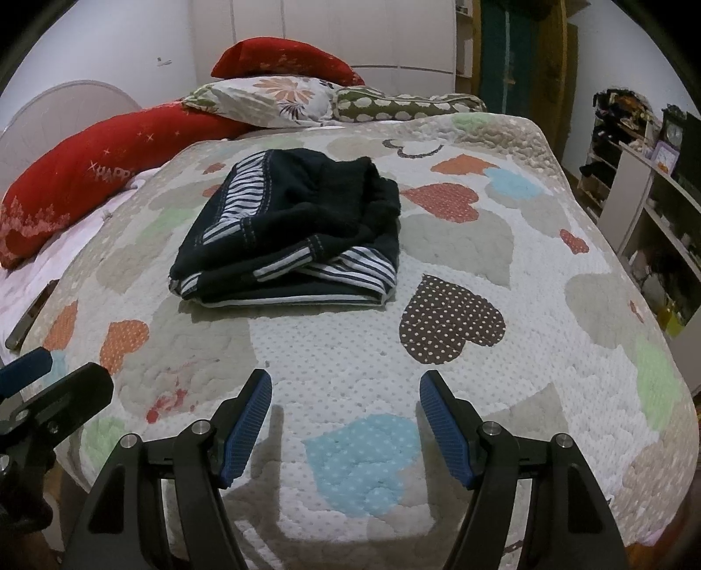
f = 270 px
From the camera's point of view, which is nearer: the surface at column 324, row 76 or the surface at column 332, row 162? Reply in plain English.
The surface at column 332, row 162 sits closer.
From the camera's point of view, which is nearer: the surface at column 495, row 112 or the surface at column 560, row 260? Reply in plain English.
The surface at column 560, row 260 sits closer.
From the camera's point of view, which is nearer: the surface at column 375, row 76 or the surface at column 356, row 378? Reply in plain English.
The surface at column 356, row 378 sits closer.
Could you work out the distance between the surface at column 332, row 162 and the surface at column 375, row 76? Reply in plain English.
roughly 199 cm
